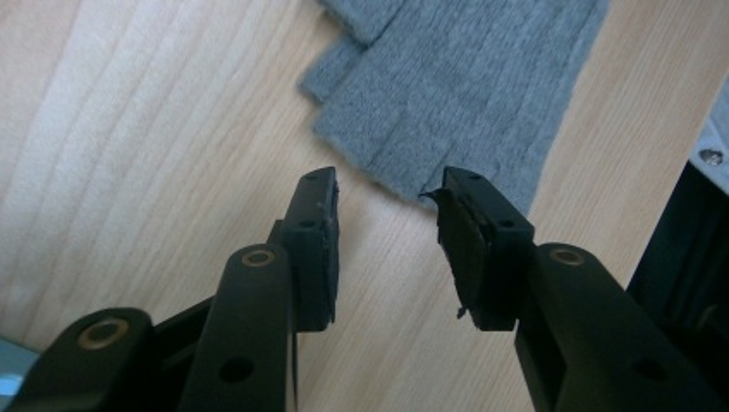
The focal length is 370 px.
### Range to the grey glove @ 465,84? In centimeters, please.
15

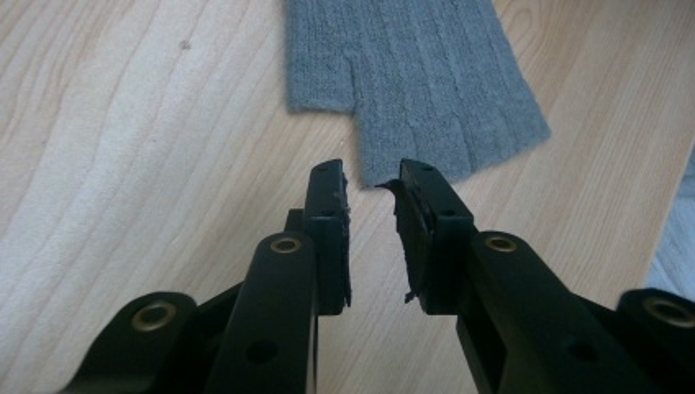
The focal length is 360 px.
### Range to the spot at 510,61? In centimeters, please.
17

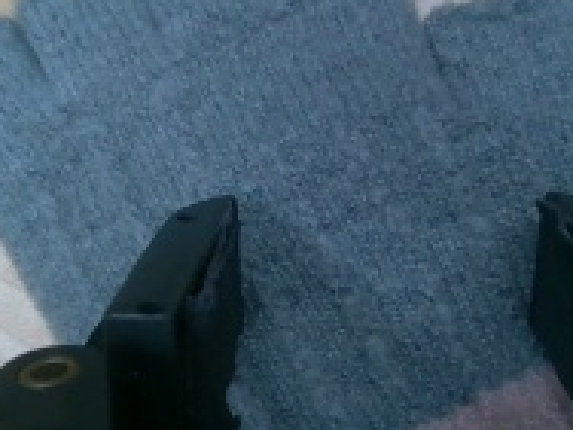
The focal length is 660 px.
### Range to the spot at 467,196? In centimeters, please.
10

